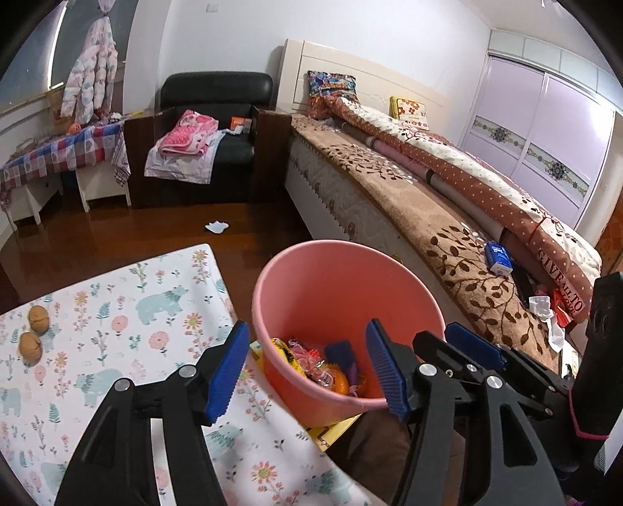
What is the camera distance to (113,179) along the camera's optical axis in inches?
38.32

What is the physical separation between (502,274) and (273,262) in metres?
0.461

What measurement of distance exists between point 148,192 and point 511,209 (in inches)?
61.40

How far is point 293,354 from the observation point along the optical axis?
31.2 cm

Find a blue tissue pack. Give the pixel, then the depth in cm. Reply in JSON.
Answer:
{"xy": [498, 259], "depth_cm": 38.2}

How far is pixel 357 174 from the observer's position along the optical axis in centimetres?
68.5

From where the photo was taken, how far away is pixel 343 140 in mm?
975

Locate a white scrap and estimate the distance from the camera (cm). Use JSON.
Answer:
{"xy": [217, 226], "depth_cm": 113.4}

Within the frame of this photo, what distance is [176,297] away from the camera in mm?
245

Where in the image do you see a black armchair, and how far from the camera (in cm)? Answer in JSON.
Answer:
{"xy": [232, 153], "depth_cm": 110.6}

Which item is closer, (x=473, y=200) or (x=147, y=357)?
(x=147, y=357)

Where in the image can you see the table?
(97,311)

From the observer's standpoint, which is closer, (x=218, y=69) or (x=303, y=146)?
(x=303, y=146)

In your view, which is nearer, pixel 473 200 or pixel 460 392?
pixel 460 392

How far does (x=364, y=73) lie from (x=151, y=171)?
1.692 meters

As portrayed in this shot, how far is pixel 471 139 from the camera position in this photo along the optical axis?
2130mm

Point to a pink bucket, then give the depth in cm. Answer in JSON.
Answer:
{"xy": [343, 280], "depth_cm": 35.8}

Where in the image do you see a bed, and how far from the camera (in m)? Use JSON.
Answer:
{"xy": [428, 202], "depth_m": 0.580}

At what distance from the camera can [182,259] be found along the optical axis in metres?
0.279

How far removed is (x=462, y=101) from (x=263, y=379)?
3.072 metres

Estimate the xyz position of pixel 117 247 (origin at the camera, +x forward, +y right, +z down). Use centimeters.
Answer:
(90.0, -93.8, -8.1)

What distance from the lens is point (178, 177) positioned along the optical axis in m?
1.041

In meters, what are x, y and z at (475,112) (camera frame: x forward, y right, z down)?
(1.930, 1.990, -1.821)
